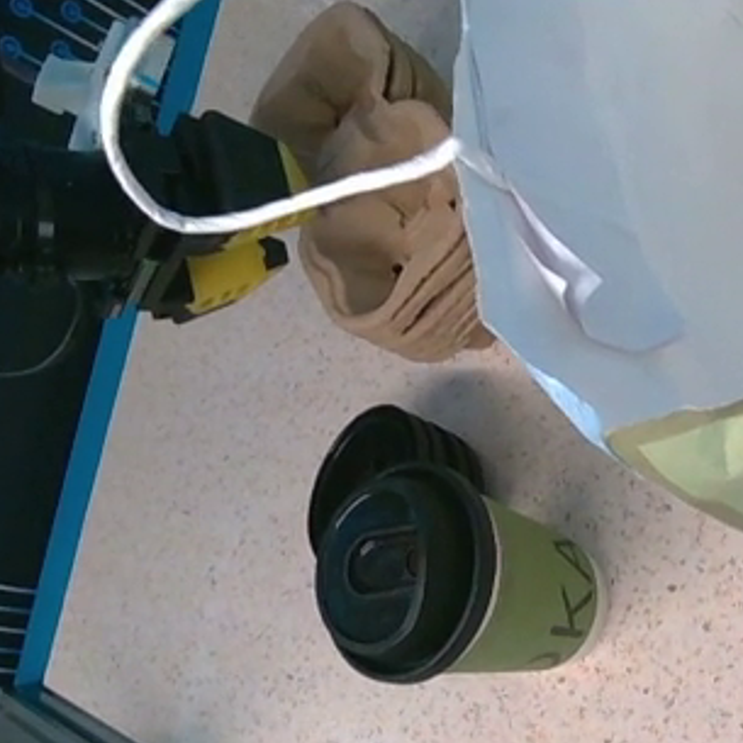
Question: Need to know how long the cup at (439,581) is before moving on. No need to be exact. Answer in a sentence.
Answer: It's 5 inches long.

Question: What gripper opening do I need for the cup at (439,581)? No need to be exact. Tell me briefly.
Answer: Looks like 3 inches.

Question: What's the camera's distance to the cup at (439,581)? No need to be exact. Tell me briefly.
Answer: Around 14 inches.

